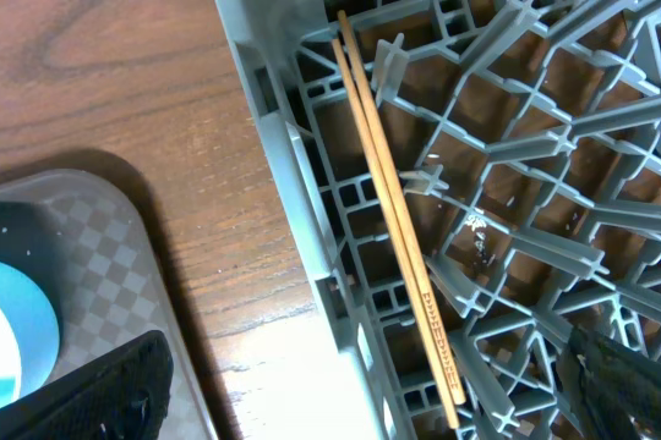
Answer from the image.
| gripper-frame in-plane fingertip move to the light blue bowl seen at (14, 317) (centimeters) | left: 19.1 and down: 6.9 |
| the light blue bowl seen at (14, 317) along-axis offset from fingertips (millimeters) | 101 |
